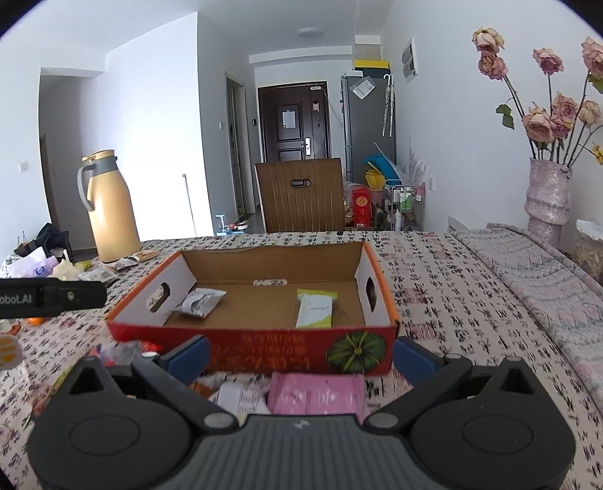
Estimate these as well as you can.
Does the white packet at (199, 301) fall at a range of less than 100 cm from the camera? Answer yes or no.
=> yes
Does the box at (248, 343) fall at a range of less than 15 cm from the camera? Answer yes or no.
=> no
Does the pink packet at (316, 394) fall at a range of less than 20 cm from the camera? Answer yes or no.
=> no
